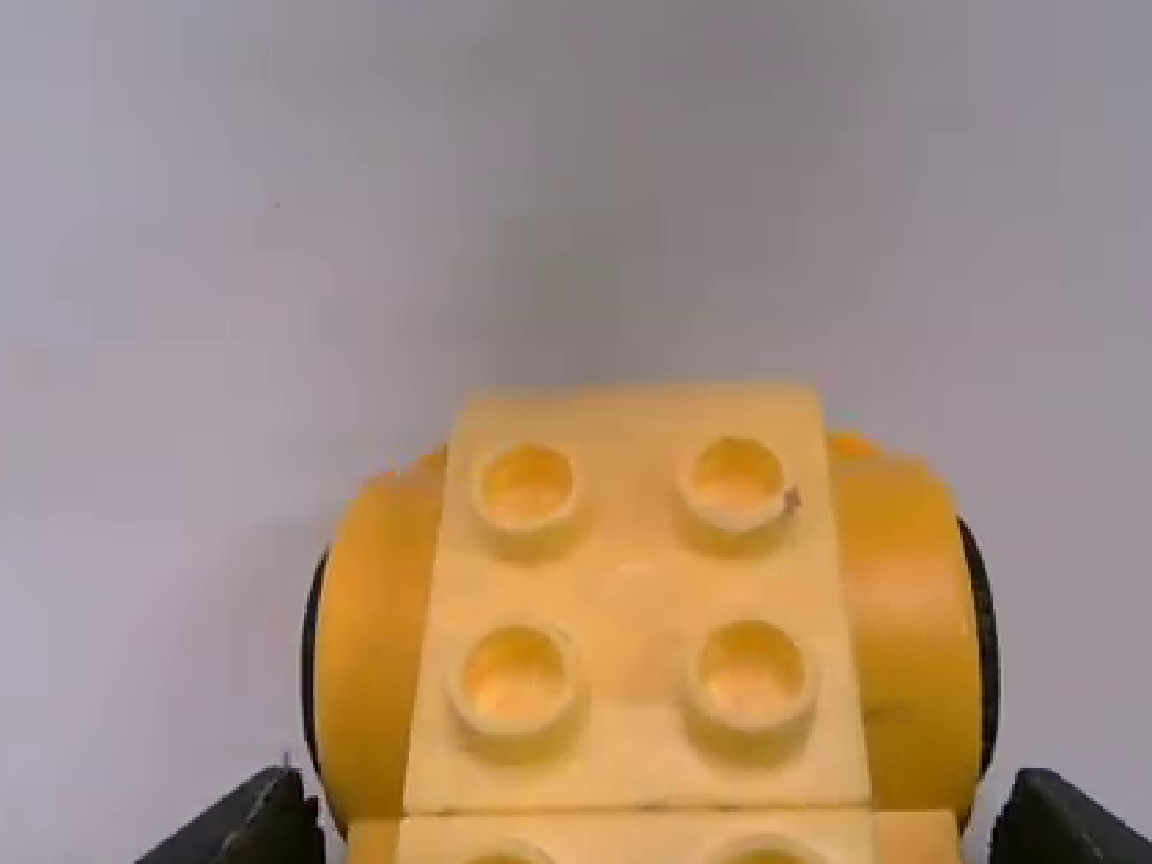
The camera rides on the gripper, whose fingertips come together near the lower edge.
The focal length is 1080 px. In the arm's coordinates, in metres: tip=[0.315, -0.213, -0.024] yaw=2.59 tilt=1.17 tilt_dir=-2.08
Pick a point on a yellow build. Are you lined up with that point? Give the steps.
Yellow build: at (648, 692)
Where the gripper would land if lowered vertically: (649, 832)
Offset right in the picture: about 0.003 m
Offset up in the picture: about 0.001 m
Picture right, in the arm's axes = (cos(yaw), sin(yaw)) = (cos(2.59), sin(2.59)) = (-0.852, 0.524)
Picture up, in the arm's axes = (-sin(yaw), cos(yaw)) = (-0.524, -0.852)
Move = offset right * picture right + offset up * picture up = 0.003 * (-0.852, 0.524) + 0.001 * (-0.524, -0.852) = (-0.003, 0.001) m
Goal = tip + move = (0.315, -0.213) + (-0.003, 0.001) = (0.312, -0.212) m
Length of the move = sqrt((-0.003)^2 + 0.001^2) = 0.003 m
Lined up (within 0.02 m)? 0.003 < 0.02, so yes
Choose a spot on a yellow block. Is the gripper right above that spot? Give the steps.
Yellow block: at (640, 640)
Where the gripper would land if lowered vertically: (649, 832)
Offset right in the picture: about 0.002 m
Offset up in the picture: about 0.005 m
Picture right, in the arm's axes = (cos(yaw), sin(yaw)) = (cos(2.59), sin(2.59)) = (-0.852, 0.524)
Picture up, in the arm's axes = (-sin(yaw), cos(yaw)) = (-0.524, -0.852)
Move = offset right * picture right + offset up * picture up = 0.002 * (-0.852, 0.524) + 0.005 * (-0.524, -0.852) = (-0.004, -0.003) m
Goal = tip + move = (0.315, -0.213) + (-0.004, -0.003) = (0.311, -0.216) m
Length of the move = sqrt((-0.004)^2 + (-0.003)^2) = 0.005 m
Lined up (within 0.02 m)? 0.005 < 0.02, so yes
